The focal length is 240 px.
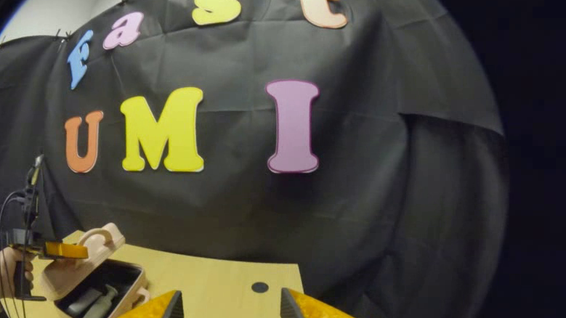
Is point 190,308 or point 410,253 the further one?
point 410,253

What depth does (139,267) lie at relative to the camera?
494 millimetres

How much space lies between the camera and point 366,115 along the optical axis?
0.758 meters

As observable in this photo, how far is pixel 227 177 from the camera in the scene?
69.6 centimetres

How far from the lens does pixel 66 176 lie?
2.469 ft

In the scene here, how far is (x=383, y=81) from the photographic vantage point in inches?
30.24

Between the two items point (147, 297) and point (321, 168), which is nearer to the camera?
point (147, 297)

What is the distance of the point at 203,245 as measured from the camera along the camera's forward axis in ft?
2.434

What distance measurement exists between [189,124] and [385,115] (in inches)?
26.67

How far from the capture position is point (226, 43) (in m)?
0.708

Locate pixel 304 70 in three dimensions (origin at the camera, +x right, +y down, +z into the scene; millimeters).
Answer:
(83, -335, 712)

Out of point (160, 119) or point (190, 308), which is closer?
point (190, 308)

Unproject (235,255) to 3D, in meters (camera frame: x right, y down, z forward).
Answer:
(-0.161, 0.398, 0.751)

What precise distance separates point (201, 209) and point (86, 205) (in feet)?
2.077

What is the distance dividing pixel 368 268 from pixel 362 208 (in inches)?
12.36

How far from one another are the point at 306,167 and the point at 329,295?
0.629 metres

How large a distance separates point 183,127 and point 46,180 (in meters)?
0.977

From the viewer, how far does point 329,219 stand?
30.00 inches

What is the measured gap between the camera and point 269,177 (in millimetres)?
720

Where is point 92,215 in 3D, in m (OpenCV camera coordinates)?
(-0.863, 0.268, 0.754)

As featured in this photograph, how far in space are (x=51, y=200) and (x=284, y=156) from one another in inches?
50.04
